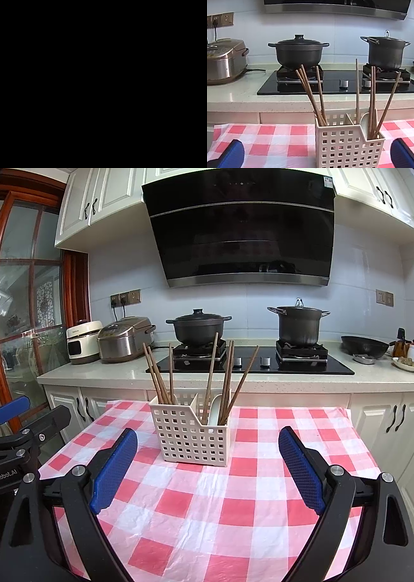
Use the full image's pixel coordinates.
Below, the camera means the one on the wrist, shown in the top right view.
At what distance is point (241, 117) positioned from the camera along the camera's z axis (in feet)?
2.051

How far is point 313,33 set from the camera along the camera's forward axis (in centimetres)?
112.9

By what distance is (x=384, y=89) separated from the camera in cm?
73.3

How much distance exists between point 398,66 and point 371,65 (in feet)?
0.485

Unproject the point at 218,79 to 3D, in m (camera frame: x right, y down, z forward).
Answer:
(-0.453, -0.025, 0.799)

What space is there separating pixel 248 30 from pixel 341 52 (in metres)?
0.642

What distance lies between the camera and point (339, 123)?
1.351ft

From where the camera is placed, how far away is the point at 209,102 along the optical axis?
59.4 cm

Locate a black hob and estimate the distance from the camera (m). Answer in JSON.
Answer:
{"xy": [347, 83], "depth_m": 0.710}

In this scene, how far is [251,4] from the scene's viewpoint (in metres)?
1.059

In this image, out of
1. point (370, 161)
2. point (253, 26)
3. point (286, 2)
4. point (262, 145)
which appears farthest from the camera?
point (253, 26)

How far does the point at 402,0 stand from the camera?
0.927 metres

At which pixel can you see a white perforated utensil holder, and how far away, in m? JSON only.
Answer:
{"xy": [348, 151], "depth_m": 0.344}

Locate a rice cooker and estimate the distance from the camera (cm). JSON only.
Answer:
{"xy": [220, 61], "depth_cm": 77.9}

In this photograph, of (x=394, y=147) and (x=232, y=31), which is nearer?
(x=394, y=147)

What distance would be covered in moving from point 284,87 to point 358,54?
651 mm

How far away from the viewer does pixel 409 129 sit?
0.574 metres

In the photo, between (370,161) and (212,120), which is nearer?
(370,161)

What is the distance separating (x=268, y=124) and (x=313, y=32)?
712mm

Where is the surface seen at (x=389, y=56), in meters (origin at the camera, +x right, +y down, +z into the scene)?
(0.390, -0.141, 0.818)
